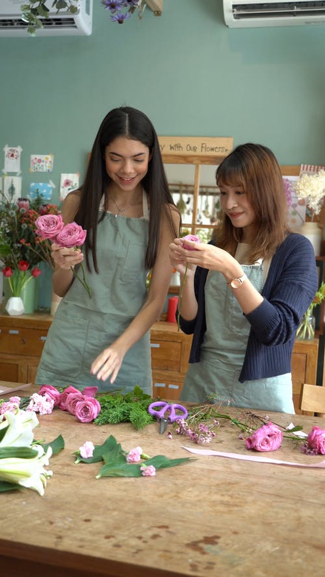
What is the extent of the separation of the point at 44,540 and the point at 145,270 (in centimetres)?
144

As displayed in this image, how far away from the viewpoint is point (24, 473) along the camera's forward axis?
1217 millimetres

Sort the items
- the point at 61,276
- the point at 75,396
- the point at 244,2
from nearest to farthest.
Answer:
the point at 75,396 → the point at 61,276 → the point at 244,2

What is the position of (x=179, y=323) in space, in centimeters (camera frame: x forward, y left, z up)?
(212, -6, -13)

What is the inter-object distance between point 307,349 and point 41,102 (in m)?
2.89

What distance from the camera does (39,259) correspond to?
465 cm

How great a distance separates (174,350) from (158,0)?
8.41 feet

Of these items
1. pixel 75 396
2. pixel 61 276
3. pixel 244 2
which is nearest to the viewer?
pixel 75 396

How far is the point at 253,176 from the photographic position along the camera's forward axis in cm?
205

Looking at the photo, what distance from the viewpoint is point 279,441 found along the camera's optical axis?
159cm

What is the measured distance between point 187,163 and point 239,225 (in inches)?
98.9

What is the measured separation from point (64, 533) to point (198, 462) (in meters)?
0.49

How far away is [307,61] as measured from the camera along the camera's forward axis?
4312 millimetres

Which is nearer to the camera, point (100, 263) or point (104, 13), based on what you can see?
point (100, 263)

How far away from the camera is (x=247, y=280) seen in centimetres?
188

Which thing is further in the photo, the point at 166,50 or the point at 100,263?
the point at 166,50

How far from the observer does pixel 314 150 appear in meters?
4.36

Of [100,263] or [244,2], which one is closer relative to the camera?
[100,263]

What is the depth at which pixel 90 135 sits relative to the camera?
15.6 ft

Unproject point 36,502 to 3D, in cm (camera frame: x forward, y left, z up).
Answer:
(117, 25, -43)

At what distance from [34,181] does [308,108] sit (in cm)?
225

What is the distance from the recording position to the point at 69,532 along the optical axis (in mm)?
1036

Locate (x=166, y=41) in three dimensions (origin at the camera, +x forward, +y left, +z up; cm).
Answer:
(454, -3, 190)
